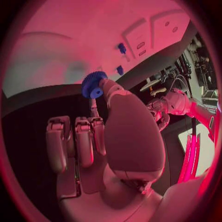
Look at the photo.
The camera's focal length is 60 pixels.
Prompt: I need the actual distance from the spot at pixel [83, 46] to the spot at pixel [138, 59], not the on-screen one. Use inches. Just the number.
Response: 7

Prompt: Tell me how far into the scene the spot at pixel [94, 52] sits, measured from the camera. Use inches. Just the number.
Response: 4

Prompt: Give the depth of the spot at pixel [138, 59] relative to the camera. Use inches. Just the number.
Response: 7

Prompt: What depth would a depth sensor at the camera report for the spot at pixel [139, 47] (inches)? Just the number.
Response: 5

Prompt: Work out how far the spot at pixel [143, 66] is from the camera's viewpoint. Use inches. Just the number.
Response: 10

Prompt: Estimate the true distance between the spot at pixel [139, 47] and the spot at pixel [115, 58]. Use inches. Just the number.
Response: 3

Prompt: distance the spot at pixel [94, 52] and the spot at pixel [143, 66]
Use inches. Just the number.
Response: 10

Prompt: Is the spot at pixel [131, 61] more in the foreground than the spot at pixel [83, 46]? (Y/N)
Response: N

